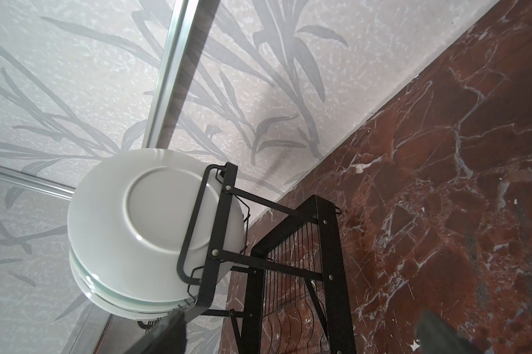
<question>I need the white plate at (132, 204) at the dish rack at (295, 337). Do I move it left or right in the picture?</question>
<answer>right</answer>
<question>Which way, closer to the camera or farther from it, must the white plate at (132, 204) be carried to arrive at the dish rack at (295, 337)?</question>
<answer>farther</answer>
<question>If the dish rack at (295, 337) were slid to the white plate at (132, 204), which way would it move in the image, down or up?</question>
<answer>up</answer>
